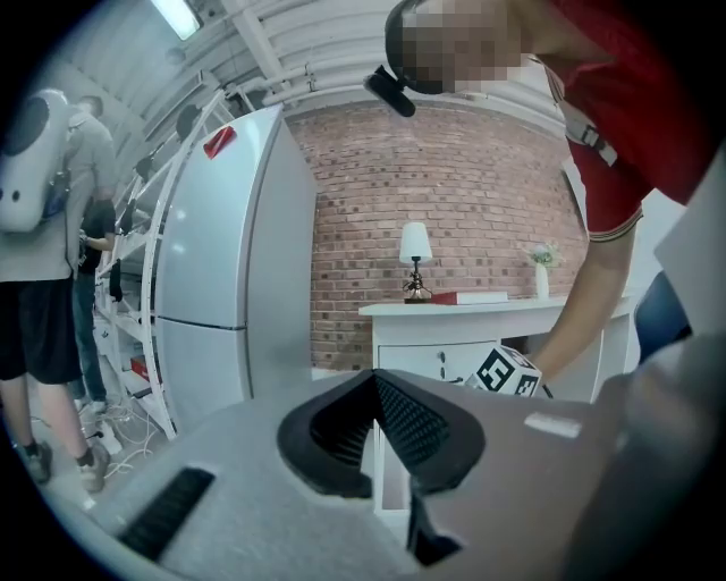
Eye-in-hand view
What's farther from the viewpoint: point column 229, row 342 or point column 318, row 140?
Point column 318, row 140.

Depth estimate for point column 218, row 365, please. [cm] No need to be exact.
37 cm.

Tell me the distance from the camera to point column 413, row 211. [cm] No need to be exact.
96 cm.

Is point column 266, row 271 out past 100 cm from the camera? Return a boolean.
False

Is point column 337, row 241 at a shallower depth than point column 261, row 151? Return a boolean.
False

